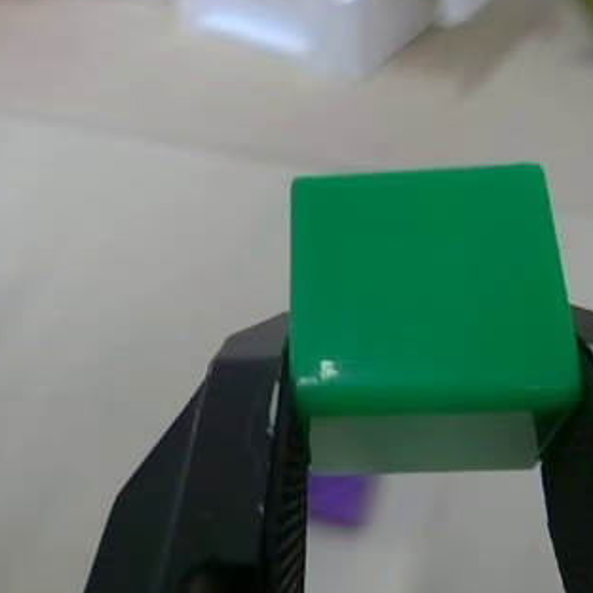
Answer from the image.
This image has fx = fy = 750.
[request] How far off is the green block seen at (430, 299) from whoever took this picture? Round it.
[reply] 0.08 m
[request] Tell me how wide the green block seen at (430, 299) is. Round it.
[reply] 0.03 m
